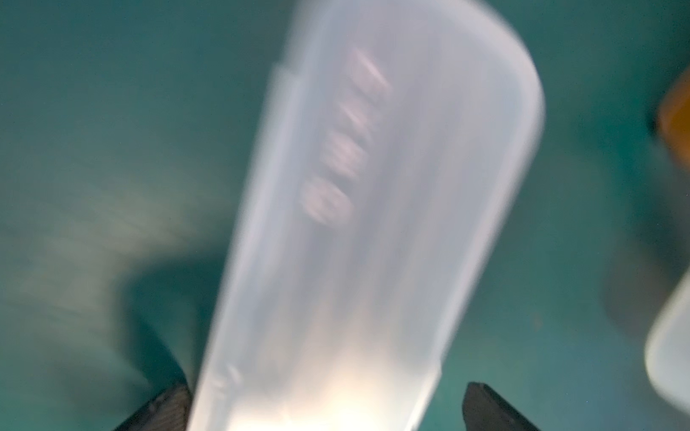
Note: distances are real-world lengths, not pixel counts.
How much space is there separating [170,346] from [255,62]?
0.263 ft

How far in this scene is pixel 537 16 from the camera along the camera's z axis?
3.74 inches

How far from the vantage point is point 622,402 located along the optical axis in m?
0.168

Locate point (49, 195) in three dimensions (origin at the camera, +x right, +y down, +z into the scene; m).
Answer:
(-0.072, -0.005, 0.066)

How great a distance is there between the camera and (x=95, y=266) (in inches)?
2.83

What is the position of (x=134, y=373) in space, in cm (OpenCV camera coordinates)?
(-6.3, 4.4, 8.1)

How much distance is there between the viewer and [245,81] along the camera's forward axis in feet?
0.240

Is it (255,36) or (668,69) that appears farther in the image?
(668,69)

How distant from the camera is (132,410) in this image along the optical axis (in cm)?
8.4

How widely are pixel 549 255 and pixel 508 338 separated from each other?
3.7cm

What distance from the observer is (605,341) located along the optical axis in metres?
0.149

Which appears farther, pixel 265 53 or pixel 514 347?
pixel 514 347

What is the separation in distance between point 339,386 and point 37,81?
11.8 centimetres

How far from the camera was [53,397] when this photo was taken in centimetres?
7.6

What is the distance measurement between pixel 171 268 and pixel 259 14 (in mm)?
67

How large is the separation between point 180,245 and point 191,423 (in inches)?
2.17

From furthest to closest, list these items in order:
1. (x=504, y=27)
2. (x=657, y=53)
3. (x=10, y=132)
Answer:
(x=657, y=53)
(x=504, y=27)
(x=10, y=132)

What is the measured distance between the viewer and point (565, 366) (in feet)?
0.473

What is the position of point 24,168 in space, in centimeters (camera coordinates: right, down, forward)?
(-7.6, -1.0, 6.3)

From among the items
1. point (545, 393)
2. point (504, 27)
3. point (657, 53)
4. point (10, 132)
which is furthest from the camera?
point (545, 393)

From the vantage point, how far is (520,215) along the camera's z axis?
113mm

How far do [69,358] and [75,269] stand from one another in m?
0.026

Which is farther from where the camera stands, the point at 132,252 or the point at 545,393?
the point at 545,393
